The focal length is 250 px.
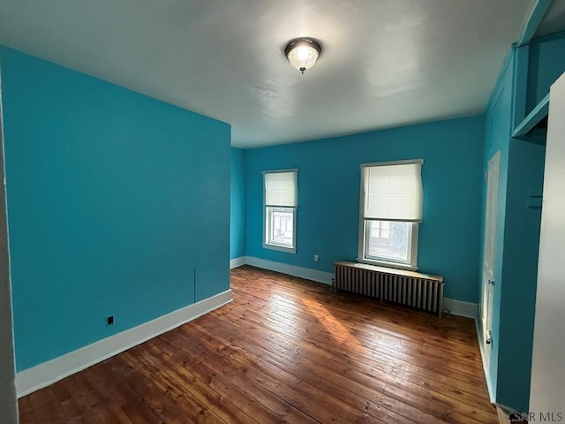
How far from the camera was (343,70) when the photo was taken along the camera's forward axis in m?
2.13

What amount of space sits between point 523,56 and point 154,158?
3.22m

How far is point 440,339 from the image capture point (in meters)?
2.76

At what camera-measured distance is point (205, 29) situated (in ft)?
5.40

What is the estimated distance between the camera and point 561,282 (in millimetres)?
819

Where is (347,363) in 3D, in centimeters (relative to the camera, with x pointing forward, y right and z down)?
(236, 60, 141)

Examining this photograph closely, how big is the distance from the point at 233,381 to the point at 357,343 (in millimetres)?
1323

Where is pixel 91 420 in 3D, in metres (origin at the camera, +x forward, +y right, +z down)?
(1.75, -1.32, 1.44)

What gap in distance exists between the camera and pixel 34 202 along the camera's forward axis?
1.99 meters

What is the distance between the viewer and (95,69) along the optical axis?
215cm

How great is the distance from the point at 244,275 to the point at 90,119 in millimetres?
3495

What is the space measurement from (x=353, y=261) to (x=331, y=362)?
2.05m

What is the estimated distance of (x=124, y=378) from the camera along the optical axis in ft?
7.02

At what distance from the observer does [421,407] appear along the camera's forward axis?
1.88 m

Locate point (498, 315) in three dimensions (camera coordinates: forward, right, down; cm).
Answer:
(188, 160, 77)

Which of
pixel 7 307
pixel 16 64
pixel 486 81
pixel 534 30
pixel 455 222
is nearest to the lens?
pixel 7 307

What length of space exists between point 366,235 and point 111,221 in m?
3.44

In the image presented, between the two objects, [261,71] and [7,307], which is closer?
[7,307]

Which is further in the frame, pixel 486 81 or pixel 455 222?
pixel 455 222

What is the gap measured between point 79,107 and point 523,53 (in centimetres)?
343

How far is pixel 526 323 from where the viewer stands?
174 centimetres

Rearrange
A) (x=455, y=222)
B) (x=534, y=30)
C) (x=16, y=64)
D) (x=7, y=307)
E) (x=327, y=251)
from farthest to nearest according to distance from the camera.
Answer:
(x=327, y=251), (x=455, y=222), (x=16, y=64), (x=534, y=30), (x=7, y=307)

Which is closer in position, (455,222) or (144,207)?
(144,207)
